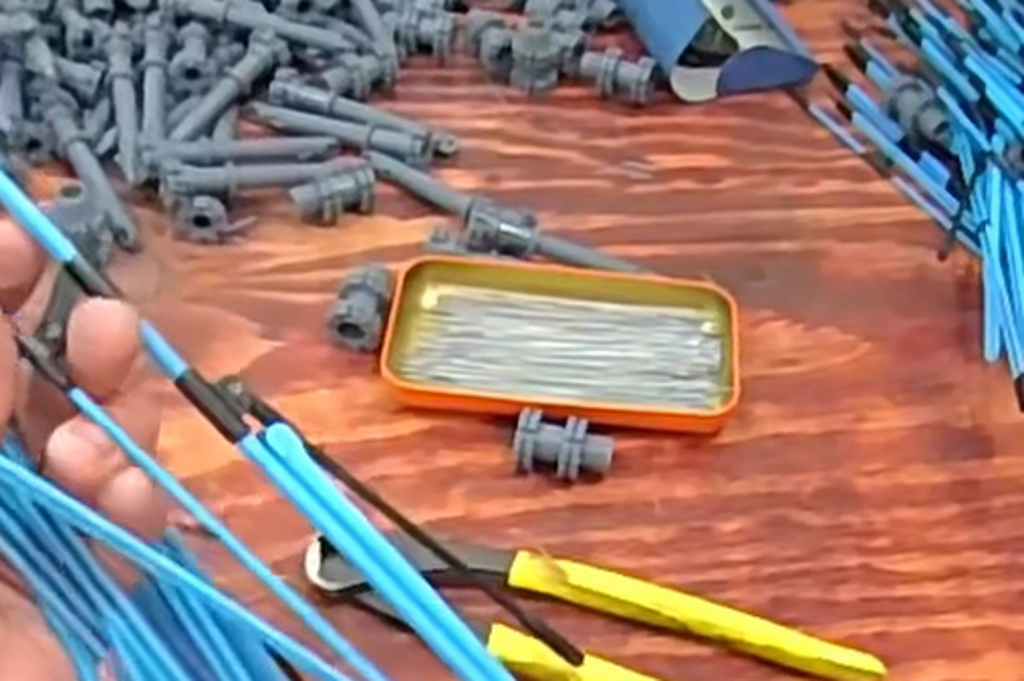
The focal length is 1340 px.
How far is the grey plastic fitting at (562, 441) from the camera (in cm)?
52.2
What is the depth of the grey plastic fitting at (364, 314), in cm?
56.5
